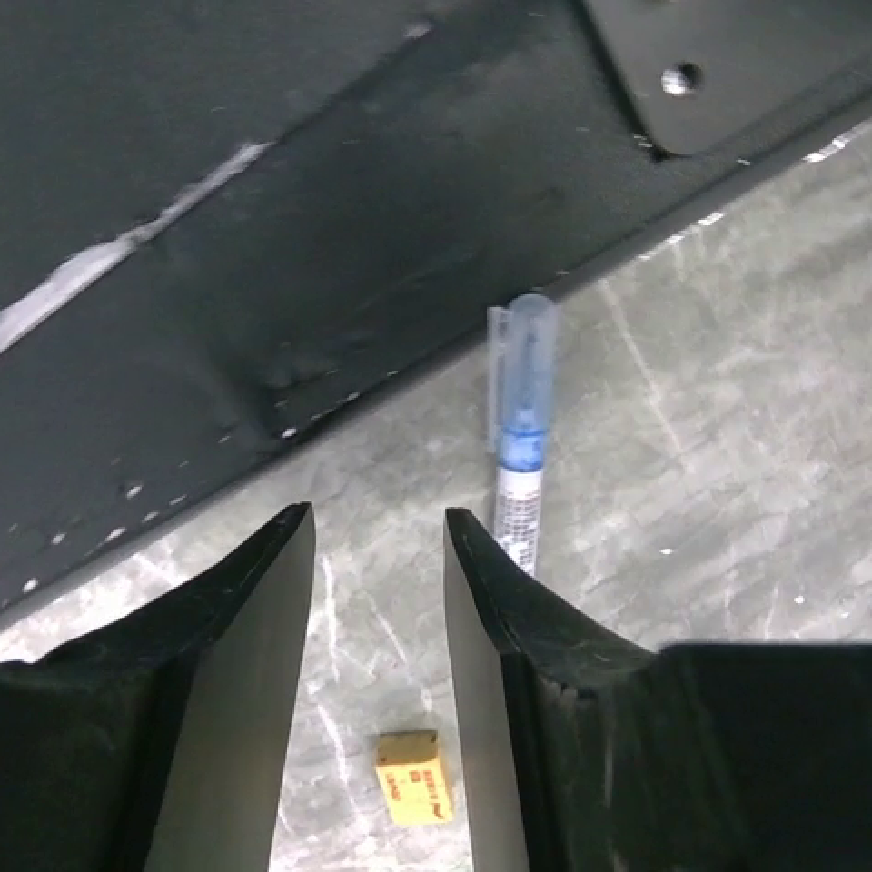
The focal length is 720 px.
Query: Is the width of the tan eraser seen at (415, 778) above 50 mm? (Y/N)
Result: N
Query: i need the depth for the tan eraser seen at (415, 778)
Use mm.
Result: About 238 mm
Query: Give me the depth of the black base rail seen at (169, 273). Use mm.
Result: About 169 mm
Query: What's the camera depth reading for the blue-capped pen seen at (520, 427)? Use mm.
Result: About 175 mm
